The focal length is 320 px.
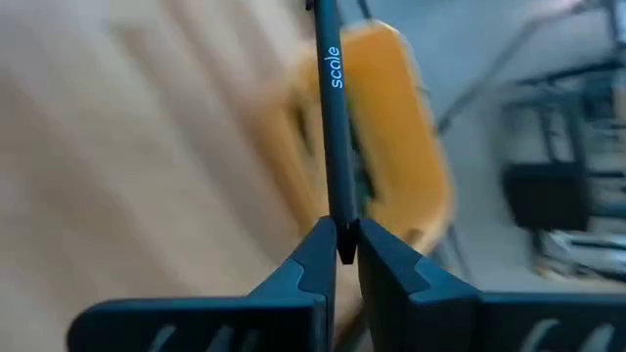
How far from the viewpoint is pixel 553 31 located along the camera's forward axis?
2.380 metres

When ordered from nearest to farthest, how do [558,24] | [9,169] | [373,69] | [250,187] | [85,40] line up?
[9,169]
[85,40]
[250,187]
[373,69]
[558,24]

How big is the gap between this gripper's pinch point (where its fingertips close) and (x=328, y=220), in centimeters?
1.2

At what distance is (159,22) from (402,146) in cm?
27.1

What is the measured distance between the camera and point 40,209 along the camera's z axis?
18.1 cm

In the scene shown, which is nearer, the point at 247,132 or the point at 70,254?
the point at 70,254

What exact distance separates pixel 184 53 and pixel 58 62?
0.078 metres

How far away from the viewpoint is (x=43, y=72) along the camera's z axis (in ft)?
0.609

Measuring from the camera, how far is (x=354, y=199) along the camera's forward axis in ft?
0.347

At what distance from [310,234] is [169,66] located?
0.662ft

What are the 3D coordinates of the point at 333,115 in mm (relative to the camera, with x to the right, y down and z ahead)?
(5, -21, 109)

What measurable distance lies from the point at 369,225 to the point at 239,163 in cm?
18.5

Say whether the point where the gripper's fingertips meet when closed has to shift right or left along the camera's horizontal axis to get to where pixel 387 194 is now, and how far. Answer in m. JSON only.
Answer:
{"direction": "right", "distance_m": 0.072}

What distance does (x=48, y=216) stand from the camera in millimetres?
183

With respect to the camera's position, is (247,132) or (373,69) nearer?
(247,132)

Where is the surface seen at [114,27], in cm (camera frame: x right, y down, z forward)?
(-13.7, -10.0, 21.1)

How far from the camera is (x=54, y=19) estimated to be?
19.1cm

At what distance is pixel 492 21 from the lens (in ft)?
6.917

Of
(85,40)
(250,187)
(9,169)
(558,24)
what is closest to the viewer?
(9,169)

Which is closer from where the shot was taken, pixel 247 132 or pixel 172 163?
pixel 172 163

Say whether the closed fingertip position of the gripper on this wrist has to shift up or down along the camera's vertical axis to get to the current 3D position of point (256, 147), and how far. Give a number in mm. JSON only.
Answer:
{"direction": "up", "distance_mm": 44}

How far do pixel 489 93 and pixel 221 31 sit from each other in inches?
92.80

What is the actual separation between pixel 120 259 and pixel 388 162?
28.9cm

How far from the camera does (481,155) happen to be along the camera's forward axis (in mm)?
2115

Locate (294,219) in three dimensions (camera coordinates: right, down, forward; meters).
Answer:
(-0.022, 0.039, 0.293)

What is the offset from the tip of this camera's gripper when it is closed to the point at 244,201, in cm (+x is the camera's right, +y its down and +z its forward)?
(-7.2, 0.2, 15.3)

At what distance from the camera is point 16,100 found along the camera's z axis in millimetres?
178
